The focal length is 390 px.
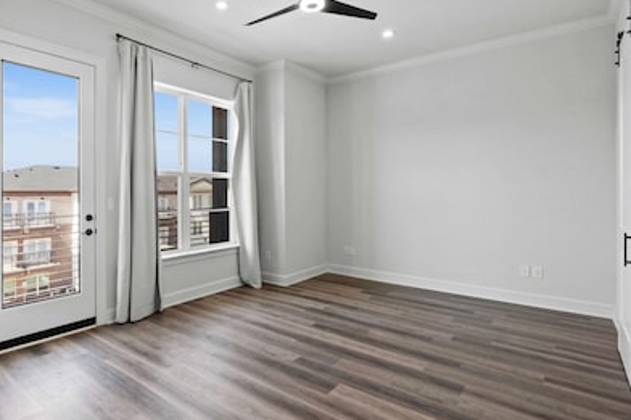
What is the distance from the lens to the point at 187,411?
7.48 feet

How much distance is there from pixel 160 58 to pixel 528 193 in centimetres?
426

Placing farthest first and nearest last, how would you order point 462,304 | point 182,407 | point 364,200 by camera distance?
point 364,200, point 462,304, point 182,407

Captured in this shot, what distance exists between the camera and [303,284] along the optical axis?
17.6 feet

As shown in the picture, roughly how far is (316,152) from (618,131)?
3.19 meters

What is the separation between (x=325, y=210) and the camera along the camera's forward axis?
6071 millimetres

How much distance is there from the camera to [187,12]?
3.44 metres

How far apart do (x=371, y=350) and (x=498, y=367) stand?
86cm

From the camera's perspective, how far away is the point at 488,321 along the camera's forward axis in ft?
14.0

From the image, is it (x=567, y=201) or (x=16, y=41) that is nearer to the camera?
(x=16, y=41)

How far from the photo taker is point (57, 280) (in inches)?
121

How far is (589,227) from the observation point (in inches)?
180

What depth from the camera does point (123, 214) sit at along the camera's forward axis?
11.4ft

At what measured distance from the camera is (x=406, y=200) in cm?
551

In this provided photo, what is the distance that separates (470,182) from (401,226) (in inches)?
39.1

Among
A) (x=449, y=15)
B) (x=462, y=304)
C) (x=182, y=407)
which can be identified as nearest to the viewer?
(x=182, y=407)

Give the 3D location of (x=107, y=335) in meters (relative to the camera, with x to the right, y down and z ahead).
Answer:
(-1.81, 1.07, 3.24)

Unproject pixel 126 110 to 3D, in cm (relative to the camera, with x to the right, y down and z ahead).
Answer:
(-183, -96, 344)

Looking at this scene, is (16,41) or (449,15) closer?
(16,41)

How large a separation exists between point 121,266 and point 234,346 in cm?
131

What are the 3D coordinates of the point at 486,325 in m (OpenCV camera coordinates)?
(1.49, 1.02, 4.13)

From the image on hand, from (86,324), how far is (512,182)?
184 inches

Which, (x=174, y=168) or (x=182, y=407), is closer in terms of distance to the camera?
(x=182, y=407)
